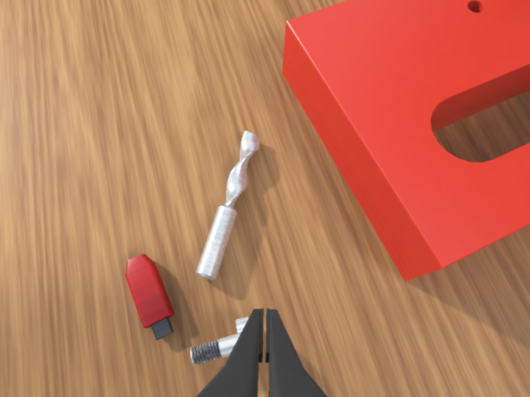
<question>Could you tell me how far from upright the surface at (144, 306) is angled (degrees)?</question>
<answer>about 89 deg</answer>
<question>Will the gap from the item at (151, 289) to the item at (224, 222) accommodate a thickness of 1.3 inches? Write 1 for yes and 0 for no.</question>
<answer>0</answer>
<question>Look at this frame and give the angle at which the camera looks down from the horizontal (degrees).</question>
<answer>about 69 deg</answer>
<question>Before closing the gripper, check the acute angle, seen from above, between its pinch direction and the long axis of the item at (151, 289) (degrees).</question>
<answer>about 62 deg</answer>
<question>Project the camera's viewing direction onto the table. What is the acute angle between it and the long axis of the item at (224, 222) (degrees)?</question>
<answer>about 14 deg</answer>
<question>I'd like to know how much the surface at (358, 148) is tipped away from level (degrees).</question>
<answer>about 90 deg</answer>
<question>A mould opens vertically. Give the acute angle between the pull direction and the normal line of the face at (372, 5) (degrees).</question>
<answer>about 0 deg</answer>
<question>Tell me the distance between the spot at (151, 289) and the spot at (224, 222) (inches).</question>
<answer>about 1.8 inches</answer>
